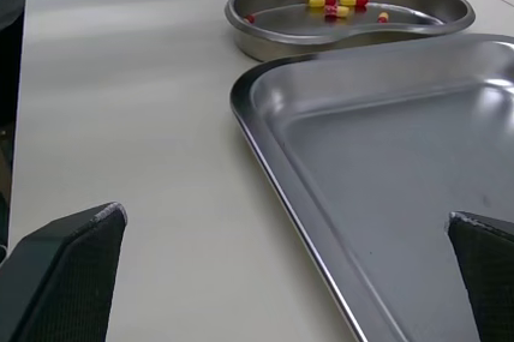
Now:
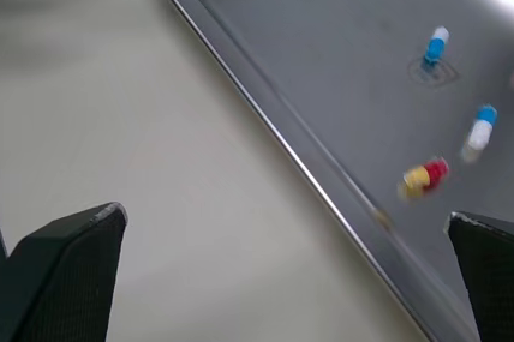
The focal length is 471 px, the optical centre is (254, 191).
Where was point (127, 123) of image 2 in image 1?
[176, 270]
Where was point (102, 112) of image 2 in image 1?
[151, 252]
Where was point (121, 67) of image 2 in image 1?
[183, 204]
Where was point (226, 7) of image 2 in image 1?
[306, 155]
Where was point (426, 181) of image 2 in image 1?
out of view
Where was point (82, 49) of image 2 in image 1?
[146, 178]
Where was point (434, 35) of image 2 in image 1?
out of view
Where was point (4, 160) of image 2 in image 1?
hidden
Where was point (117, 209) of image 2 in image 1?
on the gripper
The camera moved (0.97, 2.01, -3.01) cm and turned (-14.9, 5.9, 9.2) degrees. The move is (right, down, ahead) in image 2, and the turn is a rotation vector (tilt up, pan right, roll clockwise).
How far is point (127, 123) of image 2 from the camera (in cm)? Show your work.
Match in image 1: (176, 270)
Lens distortion: small
Corrected for the turn = (176, 270) rotated by (14.9, -5.9, -9.2) degrees = (130, 163)
Shift in y = 163 - 123 = 40 px
Pixels from centre = 163 - 191 = -28 px
Depth = (focal length × move down - pixels from centre × move ahead) / shift = (471 × 2.01 - (-28) × (-3.01)) / 40 = (946.71 - 84.28) / 40 = 862.43 / 40 = 21.6 cm
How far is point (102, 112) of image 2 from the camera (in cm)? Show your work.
Match in image 1: (151, 252)
Lens distortion: small
Corrected for the turn = (151, 252) rotated by (14.9, -5.9, -9.2) degrees = (101, 149)
Shift in y = 149 - 112 = 37 px
Pixels from centre = 149 - 191 = -42 px
Depth = (focal length × move down - pixels from centre × move ahead) / shift = (471 × 2.01 - (-42) × (-3.01)) / 37 = (946.71 - 126.42) / 37 = 820.29 / 37 = 22.2 cm
